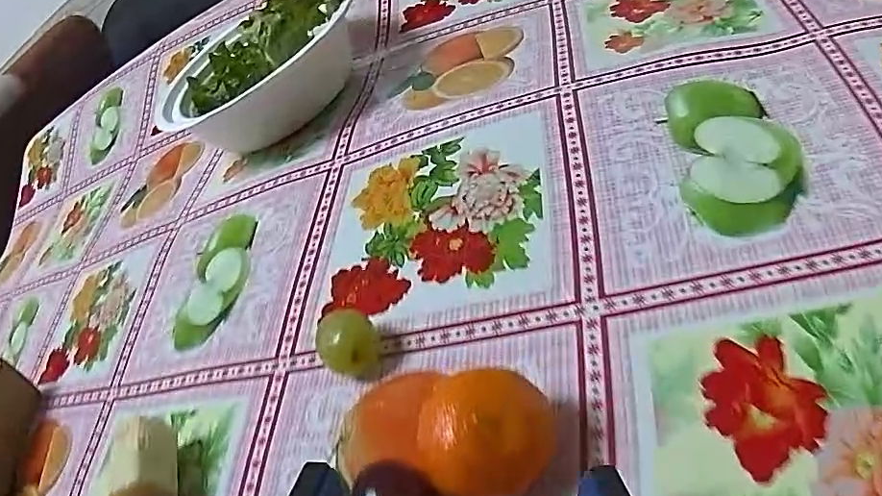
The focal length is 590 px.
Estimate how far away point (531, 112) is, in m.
0.255
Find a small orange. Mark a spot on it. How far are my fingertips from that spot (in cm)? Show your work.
Where the fingertips would meet: at (459, 488), depth ≈ 12.9 cm
Small orange: at (488, 429), depth ≈ 14.2 cm
Ahead = object depth − fingertip depth = 14.2 − 12.9 = 1.3 cm
Right of the fingertips ≈ 0.7 cm
Down from the fingertips ≈ -1.2 cm
Distance = √(ahead² + right² + down²) = √(1.3² + 0.7² + (-1.2)²) = 1.9 cm
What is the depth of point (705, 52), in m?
0.231
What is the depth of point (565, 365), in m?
0.177
